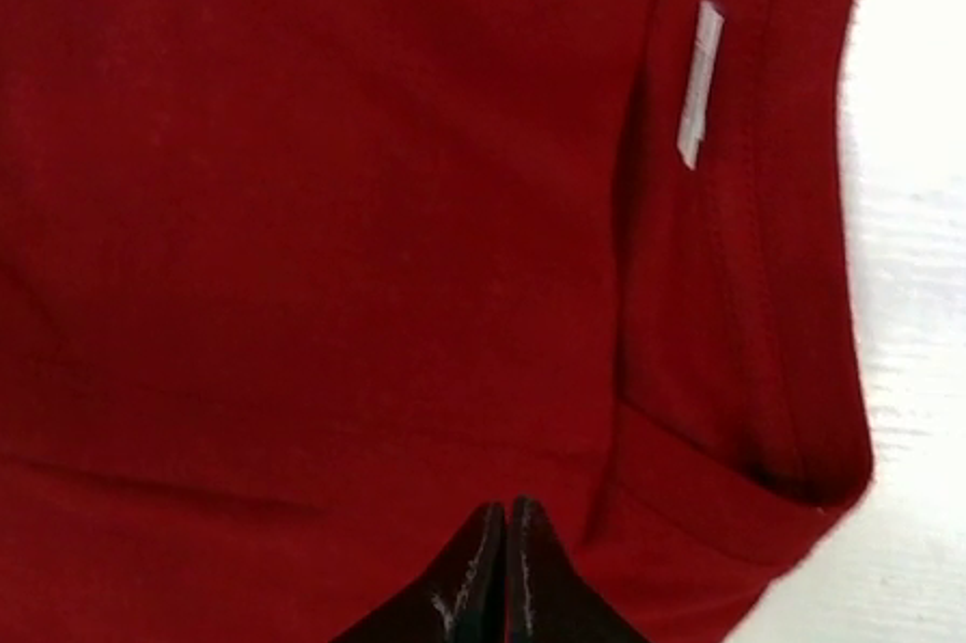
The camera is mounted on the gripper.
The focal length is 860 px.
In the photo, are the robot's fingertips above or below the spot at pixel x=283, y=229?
Below.

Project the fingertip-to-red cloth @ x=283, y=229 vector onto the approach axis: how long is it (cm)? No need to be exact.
7 cm.

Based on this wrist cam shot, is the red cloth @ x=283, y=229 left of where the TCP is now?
Yes.

